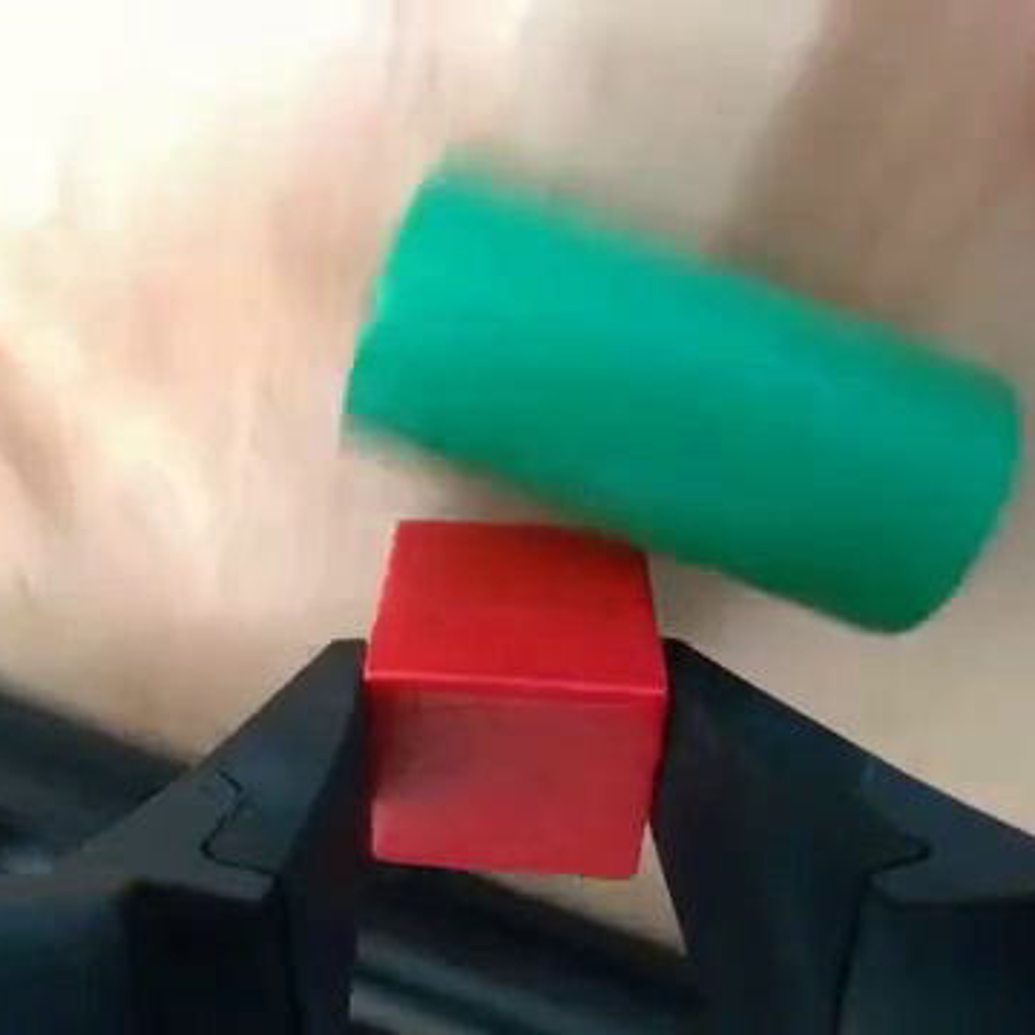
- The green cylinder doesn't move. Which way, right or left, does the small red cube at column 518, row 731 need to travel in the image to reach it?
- Right
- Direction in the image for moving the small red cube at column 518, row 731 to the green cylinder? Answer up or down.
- Up
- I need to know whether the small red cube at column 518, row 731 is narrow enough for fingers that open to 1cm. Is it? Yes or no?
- No
